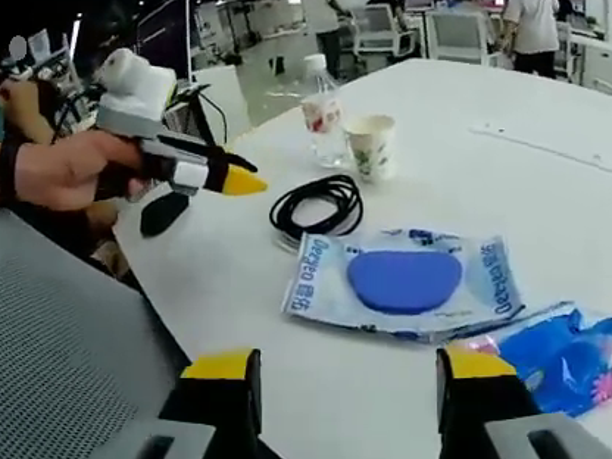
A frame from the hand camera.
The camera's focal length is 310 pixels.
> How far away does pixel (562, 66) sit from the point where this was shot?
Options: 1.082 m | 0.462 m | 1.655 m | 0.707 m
1.655 m
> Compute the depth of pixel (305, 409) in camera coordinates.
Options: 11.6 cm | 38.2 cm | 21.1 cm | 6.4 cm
21.1 cm
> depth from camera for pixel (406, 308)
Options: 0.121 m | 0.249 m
0.249 m
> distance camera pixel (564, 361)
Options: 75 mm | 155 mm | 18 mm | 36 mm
155 mm
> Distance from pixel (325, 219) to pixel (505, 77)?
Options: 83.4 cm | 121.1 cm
83.4 cm
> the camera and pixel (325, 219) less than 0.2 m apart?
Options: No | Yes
No
